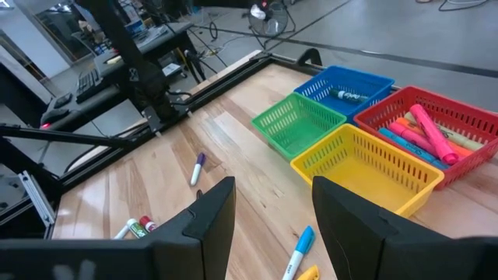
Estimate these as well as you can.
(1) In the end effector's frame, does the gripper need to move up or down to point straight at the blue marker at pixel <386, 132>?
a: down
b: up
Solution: a: down
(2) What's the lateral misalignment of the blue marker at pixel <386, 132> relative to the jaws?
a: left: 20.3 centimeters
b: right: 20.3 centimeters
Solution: b: right: 20.3 centimeters
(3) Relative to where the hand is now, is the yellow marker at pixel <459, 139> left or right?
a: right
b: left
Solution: a: right
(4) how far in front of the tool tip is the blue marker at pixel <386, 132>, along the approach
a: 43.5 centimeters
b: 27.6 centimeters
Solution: b: 27.6 centimeters
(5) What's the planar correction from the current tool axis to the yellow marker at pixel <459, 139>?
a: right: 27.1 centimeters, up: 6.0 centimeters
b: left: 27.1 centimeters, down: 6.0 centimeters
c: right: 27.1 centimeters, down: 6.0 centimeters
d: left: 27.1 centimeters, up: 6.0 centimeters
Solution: c: right: 27.1 centimeters, down: 6.0 centimeters
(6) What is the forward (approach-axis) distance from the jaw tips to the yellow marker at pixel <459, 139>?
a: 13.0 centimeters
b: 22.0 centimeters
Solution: b: 22.0 centimeters
